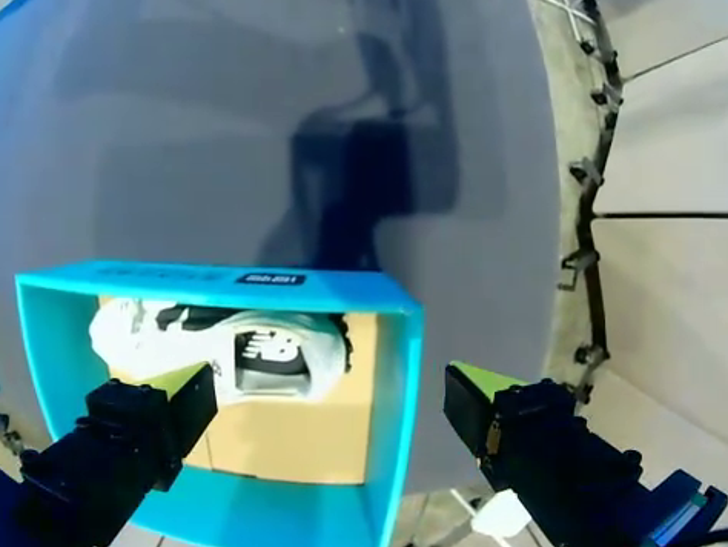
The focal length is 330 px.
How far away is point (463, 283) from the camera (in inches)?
14.19

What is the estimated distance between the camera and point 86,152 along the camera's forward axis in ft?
0.950

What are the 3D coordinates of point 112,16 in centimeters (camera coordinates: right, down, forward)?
(-37.2, -38.3, 25.6)

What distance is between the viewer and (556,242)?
1.211 feet

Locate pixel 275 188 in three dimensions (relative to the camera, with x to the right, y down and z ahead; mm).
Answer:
(-93, -90, 326)

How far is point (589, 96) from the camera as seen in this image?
111.6cm

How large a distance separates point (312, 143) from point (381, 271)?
15.6 centimetres

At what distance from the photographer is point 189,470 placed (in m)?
0.345

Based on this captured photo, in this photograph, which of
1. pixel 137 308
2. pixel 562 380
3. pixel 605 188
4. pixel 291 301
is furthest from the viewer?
pixel 562 380

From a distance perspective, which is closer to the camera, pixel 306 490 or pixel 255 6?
pixel 255 6

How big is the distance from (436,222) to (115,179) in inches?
15.39

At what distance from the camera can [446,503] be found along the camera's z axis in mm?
1360

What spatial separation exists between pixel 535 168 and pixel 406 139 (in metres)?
0.172

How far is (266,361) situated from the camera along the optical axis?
29.8 centimetres

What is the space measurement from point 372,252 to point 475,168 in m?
0.154

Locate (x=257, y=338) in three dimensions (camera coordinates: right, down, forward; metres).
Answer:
(-0.101, 0.064, 0.297)

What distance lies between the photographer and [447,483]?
1.321 feet

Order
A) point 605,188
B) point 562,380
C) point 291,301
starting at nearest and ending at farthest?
point 291,301 < point 605,188 < point 562,380

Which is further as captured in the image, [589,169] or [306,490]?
[589,169]

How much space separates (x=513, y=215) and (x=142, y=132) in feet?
1.517

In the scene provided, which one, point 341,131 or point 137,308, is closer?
point 137,308

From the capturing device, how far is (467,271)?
35.9 cm

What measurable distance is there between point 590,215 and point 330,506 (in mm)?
1461
